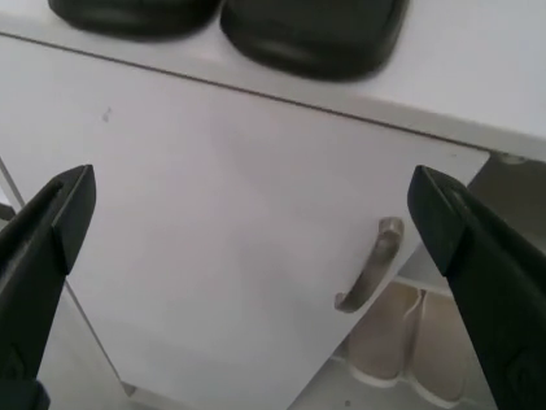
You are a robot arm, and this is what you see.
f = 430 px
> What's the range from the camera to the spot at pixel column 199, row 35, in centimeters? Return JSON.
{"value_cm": 16.7}
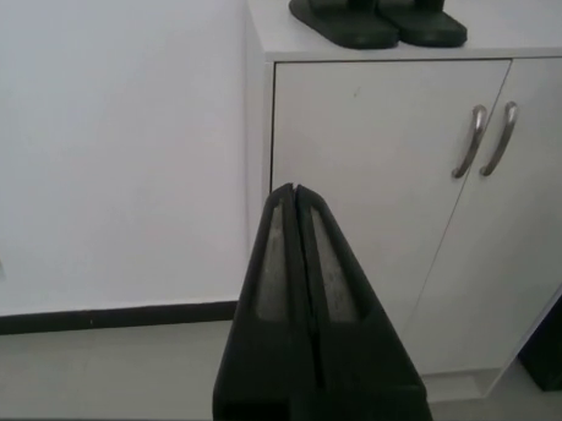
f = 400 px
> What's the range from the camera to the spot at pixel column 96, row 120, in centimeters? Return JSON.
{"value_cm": 69.1}
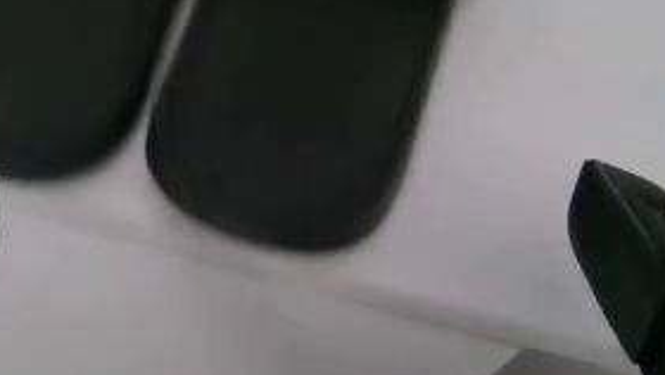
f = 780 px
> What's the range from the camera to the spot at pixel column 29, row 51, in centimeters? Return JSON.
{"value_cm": 21.2}
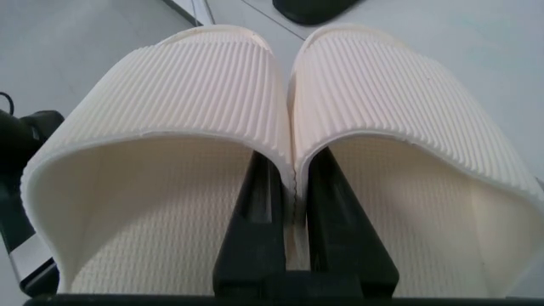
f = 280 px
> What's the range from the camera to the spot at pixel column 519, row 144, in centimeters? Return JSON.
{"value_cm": 20.5}
